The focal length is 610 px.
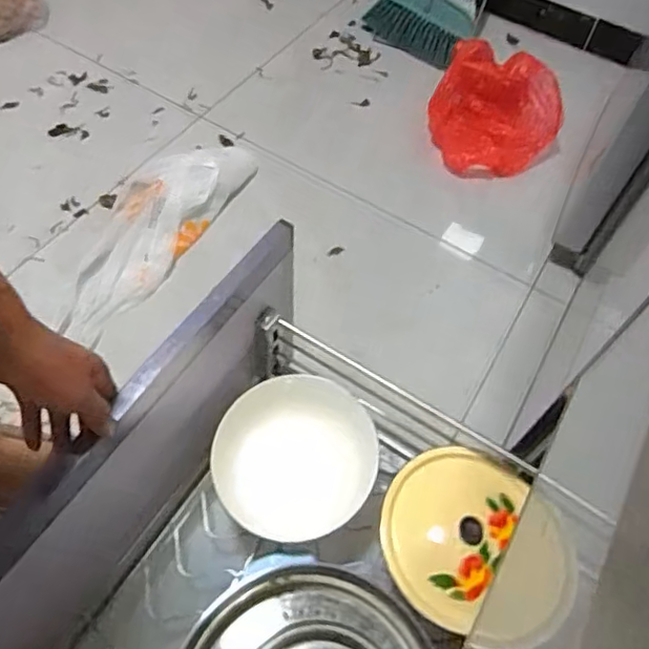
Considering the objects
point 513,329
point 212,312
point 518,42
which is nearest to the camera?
point 212,312

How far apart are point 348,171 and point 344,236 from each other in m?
0.190

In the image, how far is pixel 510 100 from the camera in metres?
1.261

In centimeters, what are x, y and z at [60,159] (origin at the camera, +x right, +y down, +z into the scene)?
(-54.5, -34.8, 123.2)

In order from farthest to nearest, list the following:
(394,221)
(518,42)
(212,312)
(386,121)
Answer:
1. (518,42)
2. (386,121)
3. (394,221)
4. (212,312)

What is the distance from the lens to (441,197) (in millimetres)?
1261

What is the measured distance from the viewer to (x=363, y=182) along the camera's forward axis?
1253mm

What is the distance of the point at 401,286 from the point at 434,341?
0.124 meters

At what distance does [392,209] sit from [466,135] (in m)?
0.275

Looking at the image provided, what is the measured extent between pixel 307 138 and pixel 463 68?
0.376m

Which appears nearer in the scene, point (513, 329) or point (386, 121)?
point (513, 329)

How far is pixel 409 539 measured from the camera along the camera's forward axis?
0.709 metres

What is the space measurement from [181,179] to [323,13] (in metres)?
0.756

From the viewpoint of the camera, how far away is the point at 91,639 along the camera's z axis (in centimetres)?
67.3

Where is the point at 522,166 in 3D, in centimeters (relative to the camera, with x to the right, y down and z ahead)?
(44.0, -35.4, 130.7)

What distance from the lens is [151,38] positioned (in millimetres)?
1458

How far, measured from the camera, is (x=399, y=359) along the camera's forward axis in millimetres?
1075

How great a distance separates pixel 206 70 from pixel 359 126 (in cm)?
39.3

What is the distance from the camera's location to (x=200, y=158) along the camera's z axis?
1.189 meters

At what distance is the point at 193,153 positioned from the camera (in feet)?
3.927

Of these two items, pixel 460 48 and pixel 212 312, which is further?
pixel 460 48

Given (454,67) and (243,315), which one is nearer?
(243,315)

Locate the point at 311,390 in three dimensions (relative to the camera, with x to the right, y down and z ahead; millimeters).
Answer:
(-15, 74, 761)
